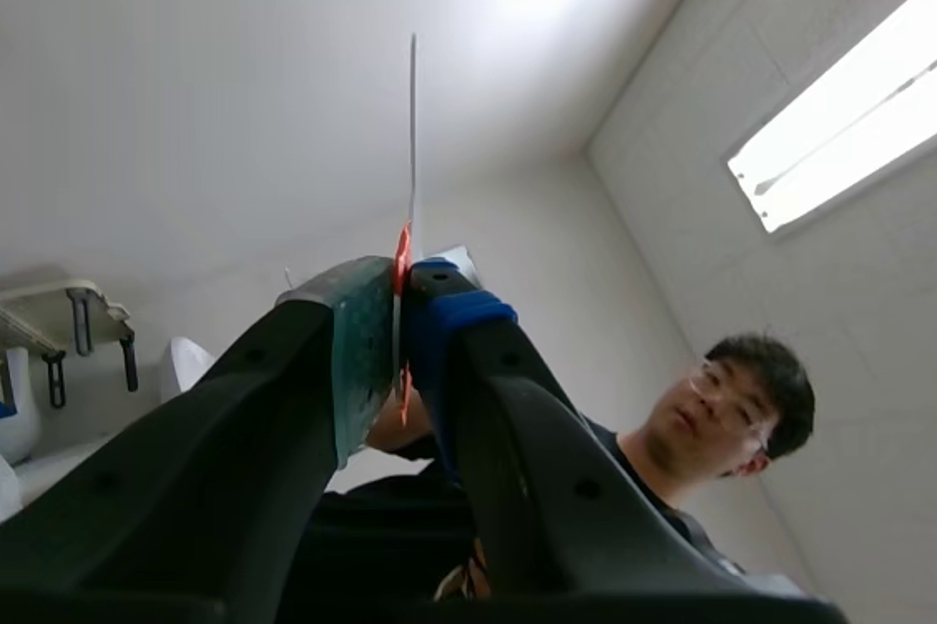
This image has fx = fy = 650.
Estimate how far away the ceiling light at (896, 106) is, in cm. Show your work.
Real span ~ 25.3 cm
Edge pixels: (849, 53), (926, 140)
Span in pixels = sqrt((926 - 849)**2 + (140 - 53)**2) = 116 px
Distance = focal length * real span / span in pixels = 650 * 25.3 / 116 = 141.8 cm
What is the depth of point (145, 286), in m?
2.17
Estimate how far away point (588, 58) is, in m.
1.94
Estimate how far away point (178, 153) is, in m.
1.59
